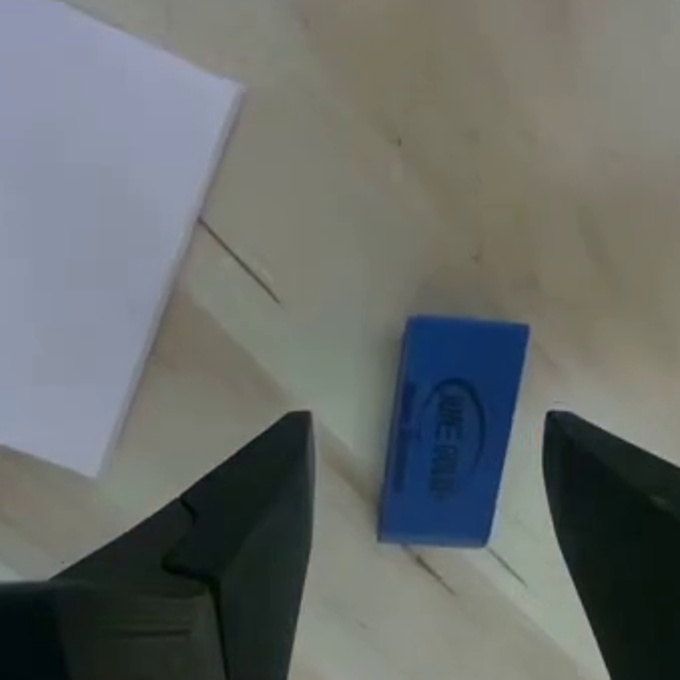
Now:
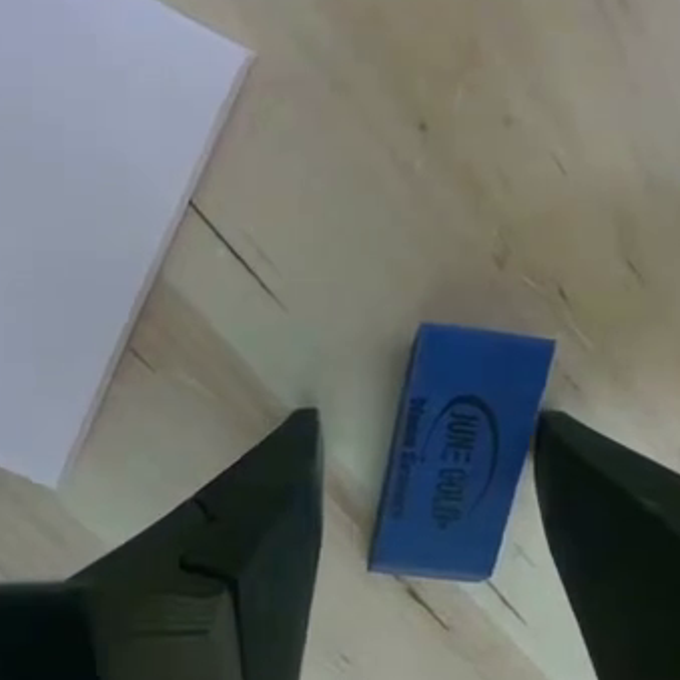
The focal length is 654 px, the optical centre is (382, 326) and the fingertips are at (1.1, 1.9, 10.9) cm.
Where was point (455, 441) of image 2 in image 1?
[446, 420]
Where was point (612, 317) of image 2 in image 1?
[583, 302]
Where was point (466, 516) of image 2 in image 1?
[460, 487]
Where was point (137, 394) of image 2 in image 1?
[163, 392]
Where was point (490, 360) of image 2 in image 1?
[472, 345]
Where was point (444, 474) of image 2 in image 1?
[438, 450]
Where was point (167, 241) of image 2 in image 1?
[180, 256]
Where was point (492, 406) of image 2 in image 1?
[477, 387]
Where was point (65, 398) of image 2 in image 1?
[102, 398]
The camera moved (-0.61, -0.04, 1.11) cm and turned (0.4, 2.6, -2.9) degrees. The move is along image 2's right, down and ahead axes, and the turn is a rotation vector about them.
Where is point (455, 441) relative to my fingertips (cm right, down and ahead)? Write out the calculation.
Same point in image 1: (446, 420)
Lens distortion: small
Corrected for the turn = (446, 420) rotated by (-0.4, -2.6, 2.9) degrees = (411, 427)
Shift in x = 411 − 455 = -44 px
Pixels from centre = 411 − 382 = 29 px
Depth = (focal length × move right − pixels from centre × move ahead) / shift = (654 × (-0.61) − 29 × 1.11) / (-44) = (-398.94 − 32.19) / (-44) = -431.13 / (-44) = 9.8 cm
Right of the camera = (x − centre x) × depth / focal length = (455 − 382) × 9.8 / 654 = 1.1 cm
Down from the camera = (y − centre y) × depth / focal length = (441 − 326) × 9.8 / 654 = 1.7 cm
Offset = (right, down, depth) − fingertips = (1.1, 1.7, 9.8) − (1.1, 1.9, 10.9) = (0.0, -0.2, -1.1) cm
Between the fingers? yes
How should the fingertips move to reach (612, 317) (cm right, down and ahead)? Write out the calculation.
Same point in image 1: (583, 302)
Lens distortion: small
Corrected for the turn = (583, 302) rotated by (-0.4, -2.6, 2.9) degrees = (552, 316)
Shift in x = 552 − 612 = -60 px
Pixels from centre = 552 − 382 = 170 px
Depth = (focal length × move right − pixels from centre × move ahead) / shift = (654 × (-0.61) − 170 × 1.11) / (-60) = (-398.94 − 188.7) / (-60) = -587.64 / (-60) = 9.8 cm
Right of the camera = (x − centre x) × depth / focal length = (612 − 382) × 9.8 / 654 = 3.4 cm
Down from the camera = (y − centre y) × depth / focal length = (317 − 326) × 9.8 / 654 = -0.1 cm
Offset = (right, down, depth) − fingertips = (3.4, -0.1, 9.8) − (1.1, 1.9, 10.9) = (2.3, -2.0, -1.1) cm
Between the fingers? no
